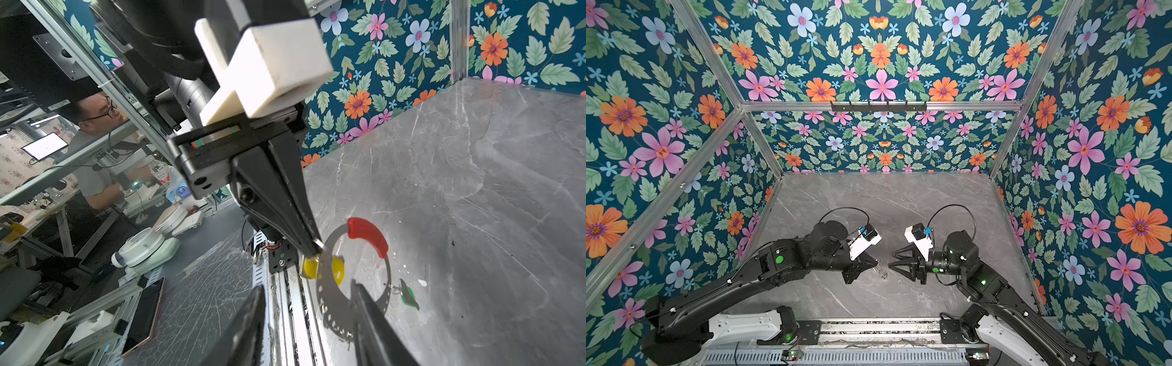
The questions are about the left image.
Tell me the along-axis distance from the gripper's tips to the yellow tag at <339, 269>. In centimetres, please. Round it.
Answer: The remaining forward travel before the fingers are even with the yellow tag at <339, 269> is 4 centimeters.
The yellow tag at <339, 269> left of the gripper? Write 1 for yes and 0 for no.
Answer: 0
